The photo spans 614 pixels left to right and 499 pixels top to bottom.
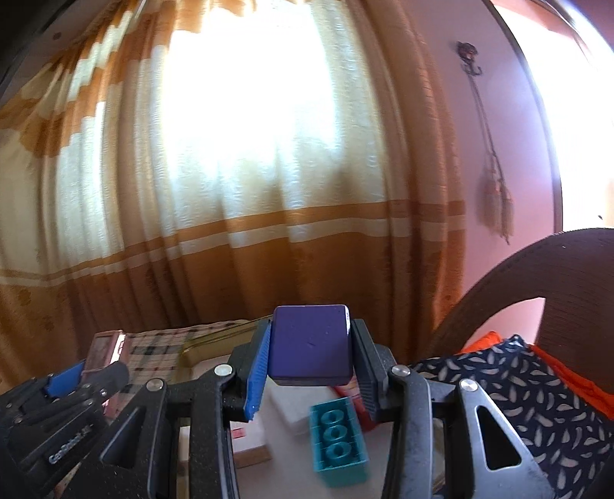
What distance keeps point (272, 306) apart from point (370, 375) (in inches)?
19.91

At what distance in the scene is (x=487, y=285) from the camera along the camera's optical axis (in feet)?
1.19

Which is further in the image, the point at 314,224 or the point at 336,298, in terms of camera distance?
the point at 336,298

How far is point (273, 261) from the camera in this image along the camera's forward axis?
0.55 metres

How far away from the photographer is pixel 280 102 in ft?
1.36

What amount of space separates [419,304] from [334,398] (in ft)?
1.03

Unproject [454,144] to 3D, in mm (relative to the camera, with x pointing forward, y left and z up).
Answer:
(405, -323, 269)

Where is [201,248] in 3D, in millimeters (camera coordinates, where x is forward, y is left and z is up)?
(556, 277, 42)

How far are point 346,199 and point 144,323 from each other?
762 millimetres

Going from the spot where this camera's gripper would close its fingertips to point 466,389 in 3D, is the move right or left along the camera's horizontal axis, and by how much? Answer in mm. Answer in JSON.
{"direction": "right", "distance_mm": 52}

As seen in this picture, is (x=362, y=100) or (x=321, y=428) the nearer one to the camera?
(x=321, y=428)

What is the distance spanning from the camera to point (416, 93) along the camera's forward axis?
0.32 metres

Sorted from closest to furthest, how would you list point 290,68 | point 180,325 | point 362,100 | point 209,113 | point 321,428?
point 321,428 → point 362,100 → point 290,68 → point 209,113 → point 180,325

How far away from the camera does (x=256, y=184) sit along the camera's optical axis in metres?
0.52

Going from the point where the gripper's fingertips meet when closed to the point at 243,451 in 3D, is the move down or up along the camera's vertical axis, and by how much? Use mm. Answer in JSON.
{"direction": "down", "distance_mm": 115}

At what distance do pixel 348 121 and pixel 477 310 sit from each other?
0.46 m

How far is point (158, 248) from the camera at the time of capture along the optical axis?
59.8 centimetres

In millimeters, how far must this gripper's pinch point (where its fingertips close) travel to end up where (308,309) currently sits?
16

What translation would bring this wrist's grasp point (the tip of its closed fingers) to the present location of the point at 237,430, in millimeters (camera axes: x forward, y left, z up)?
(33, 64, -108)

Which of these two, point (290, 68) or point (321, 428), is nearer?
point (321, 428)

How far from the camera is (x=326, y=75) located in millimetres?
428

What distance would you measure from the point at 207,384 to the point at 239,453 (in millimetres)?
136

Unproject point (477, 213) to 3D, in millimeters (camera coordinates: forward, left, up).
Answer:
(493, -436, 133)

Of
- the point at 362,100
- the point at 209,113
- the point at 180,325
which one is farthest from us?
the point at 180,325

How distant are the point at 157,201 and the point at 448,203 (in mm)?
731

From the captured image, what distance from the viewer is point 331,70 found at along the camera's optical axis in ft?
1.32

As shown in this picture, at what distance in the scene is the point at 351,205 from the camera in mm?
523
